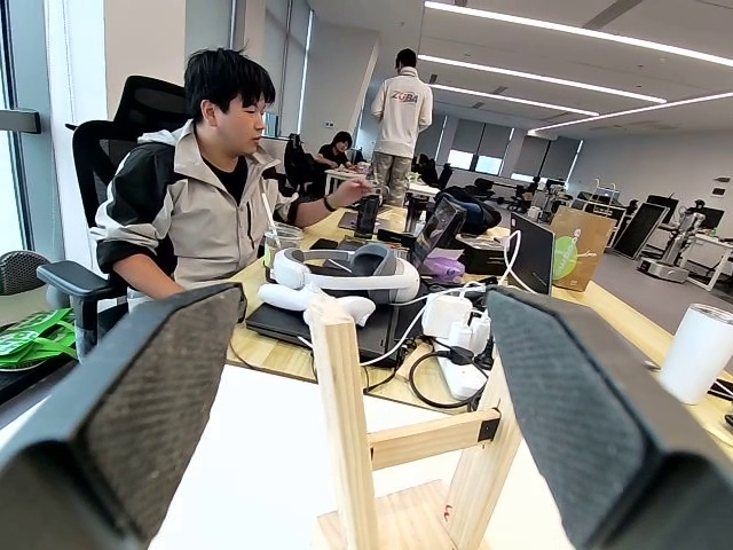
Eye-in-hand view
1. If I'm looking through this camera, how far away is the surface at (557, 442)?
about 66 millimeters
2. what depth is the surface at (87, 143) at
about 911 millimeters
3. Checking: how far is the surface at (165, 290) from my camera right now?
about 873 millimeters
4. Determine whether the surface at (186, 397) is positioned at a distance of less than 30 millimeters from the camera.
no
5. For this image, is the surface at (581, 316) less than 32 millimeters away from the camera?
no
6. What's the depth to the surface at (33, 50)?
about 1095 millimeters
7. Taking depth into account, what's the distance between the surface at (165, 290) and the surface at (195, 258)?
about 135 millimeters
